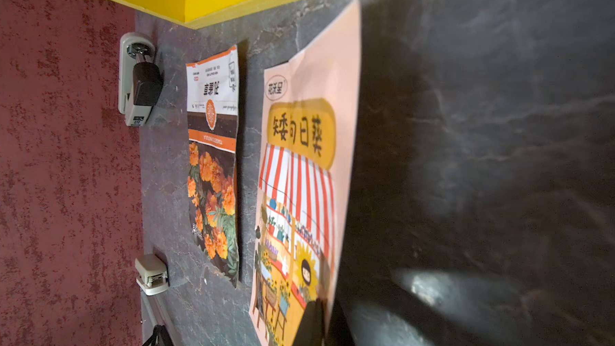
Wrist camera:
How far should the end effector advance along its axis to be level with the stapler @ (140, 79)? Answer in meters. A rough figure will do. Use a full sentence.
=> Along the gripper's pointing direction, the stapler @ (140, 79) lies ahead of the fingertips by 0.25 meters.
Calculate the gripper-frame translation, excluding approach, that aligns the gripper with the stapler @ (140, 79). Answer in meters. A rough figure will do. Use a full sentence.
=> The lateral and vertical move bringing the gripper in line with the stapler @ (140, 79) is 0.23 meters to the left and 0.07 meters up.
